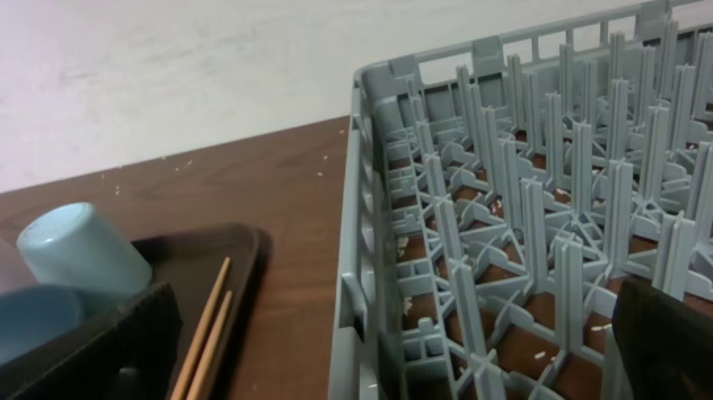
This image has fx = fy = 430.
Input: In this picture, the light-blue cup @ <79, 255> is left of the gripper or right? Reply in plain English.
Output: The light-blue cup @ <79, 255> lies to the gripper's left.
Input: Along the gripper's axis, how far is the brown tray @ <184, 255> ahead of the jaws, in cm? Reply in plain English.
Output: The along-axis distance from the fingertips to the brown tray @ <184, 255> works out to 26.0 centimetres.
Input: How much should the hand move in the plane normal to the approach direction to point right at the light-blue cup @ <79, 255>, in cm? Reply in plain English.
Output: To line the gripper up with the light-blue cup @ <79, 255> in its own frame, it should move 25.4 centimetres to the left and 13.5 centimetres down.
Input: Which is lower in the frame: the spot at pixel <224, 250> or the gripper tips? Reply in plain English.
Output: The gripper tips are lower in the frame.
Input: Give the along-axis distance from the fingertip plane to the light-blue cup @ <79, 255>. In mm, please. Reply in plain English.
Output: The forward distance from the fingertips along the tool axis to the light-blue cup @ <79, 255> is 200 millimetres.
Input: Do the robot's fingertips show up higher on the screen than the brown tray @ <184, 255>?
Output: No.
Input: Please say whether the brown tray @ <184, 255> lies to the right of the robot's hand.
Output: No
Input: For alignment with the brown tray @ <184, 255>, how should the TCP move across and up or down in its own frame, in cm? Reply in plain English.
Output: In the end effector's frame, pointing the fingers straight at the brown tray @ <184, 255> calls for a shift of 20.7 centimetres to the left and 17.9 centimetres down.
